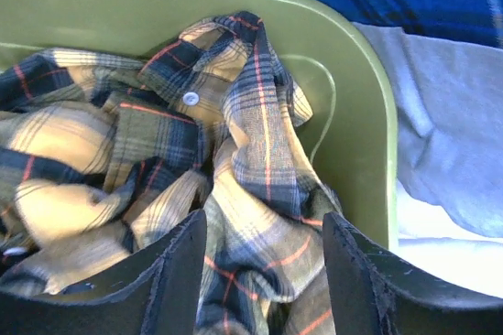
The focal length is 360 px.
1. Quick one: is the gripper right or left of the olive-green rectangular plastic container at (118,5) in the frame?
right
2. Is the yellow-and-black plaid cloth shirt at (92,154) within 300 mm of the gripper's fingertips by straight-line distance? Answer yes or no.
yes
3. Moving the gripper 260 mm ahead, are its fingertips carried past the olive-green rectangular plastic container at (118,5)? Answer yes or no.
yes
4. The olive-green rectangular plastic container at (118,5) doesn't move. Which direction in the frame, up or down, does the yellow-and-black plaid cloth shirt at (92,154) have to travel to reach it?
up
